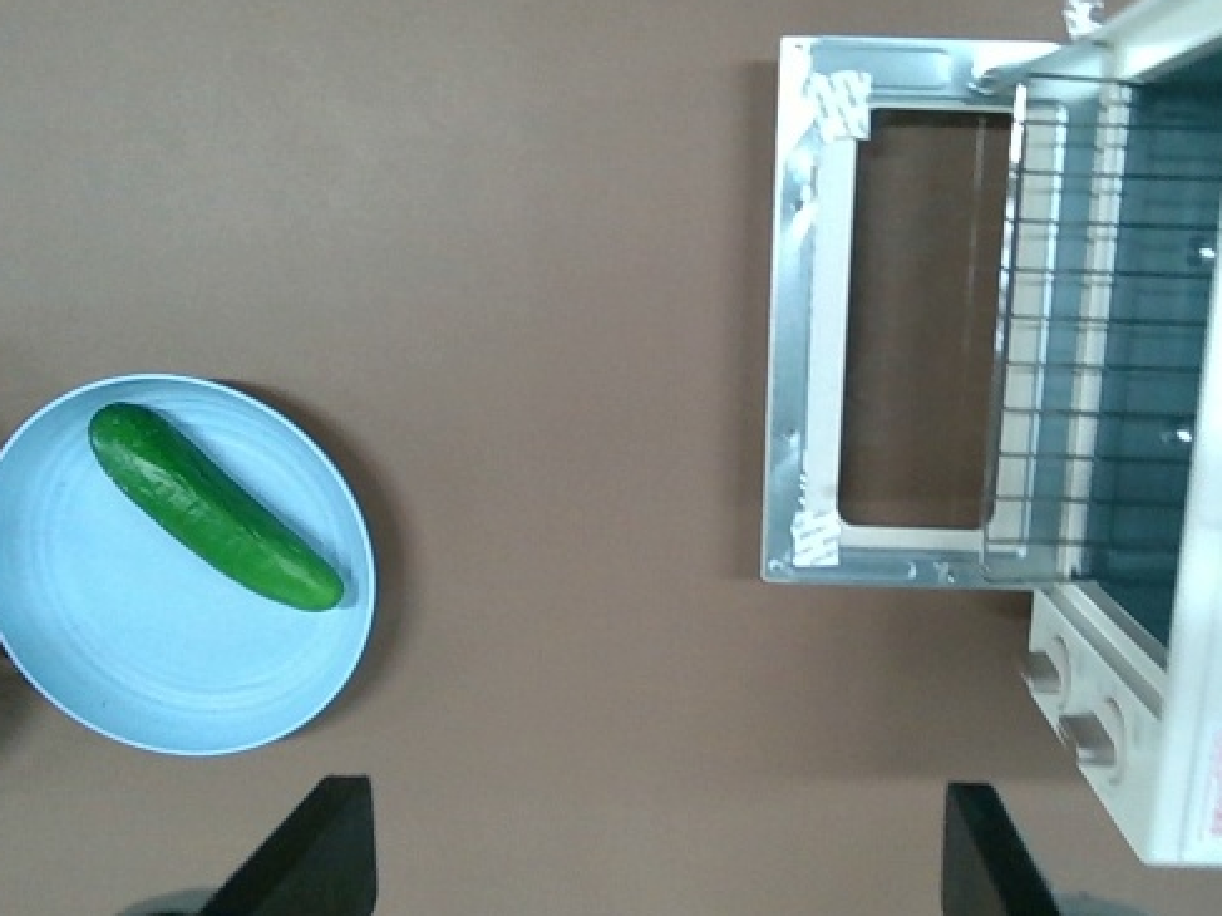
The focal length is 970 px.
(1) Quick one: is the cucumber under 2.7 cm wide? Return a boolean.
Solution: false
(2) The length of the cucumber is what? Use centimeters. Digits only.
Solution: 16.2
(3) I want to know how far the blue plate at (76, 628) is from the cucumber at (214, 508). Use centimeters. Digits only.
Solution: 14.0
